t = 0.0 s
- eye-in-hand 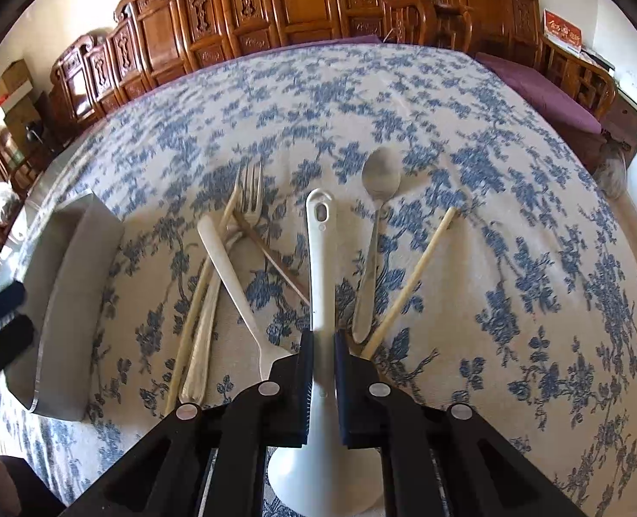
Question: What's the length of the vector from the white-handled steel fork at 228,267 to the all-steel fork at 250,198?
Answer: 2.6 inches

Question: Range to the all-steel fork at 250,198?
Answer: 8.1 inches

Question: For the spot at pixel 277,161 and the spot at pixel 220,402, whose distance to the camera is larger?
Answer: The spot at pixel 277,161

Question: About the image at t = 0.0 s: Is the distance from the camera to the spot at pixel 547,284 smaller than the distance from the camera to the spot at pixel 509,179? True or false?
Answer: True

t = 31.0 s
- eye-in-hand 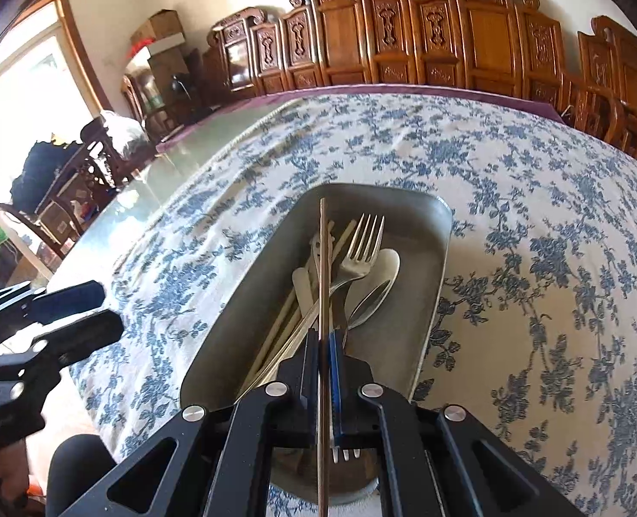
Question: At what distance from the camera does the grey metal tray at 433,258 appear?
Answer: 8.1 inches

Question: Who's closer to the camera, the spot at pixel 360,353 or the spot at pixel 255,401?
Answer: The spot at pixel 255,401

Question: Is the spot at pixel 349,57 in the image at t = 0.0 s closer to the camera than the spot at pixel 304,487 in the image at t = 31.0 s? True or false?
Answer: False

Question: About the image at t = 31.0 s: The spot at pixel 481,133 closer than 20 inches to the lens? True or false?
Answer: True

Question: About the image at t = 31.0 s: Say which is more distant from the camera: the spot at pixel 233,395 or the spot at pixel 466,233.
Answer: The spot at pixel 466,233

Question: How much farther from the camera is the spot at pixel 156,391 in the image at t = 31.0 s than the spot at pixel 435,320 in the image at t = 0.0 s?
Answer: 1.9 inches

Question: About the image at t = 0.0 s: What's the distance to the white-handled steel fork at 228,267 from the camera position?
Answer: 6.6 inches

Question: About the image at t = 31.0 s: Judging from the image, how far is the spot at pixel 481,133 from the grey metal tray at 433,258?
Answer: 11.9 inches

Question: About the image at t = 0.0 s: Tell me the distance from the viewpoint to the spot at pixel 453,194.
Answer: 7.2 inches

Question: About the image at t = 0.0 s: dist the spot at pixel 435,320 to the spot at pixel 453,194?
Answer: 4.1 inches

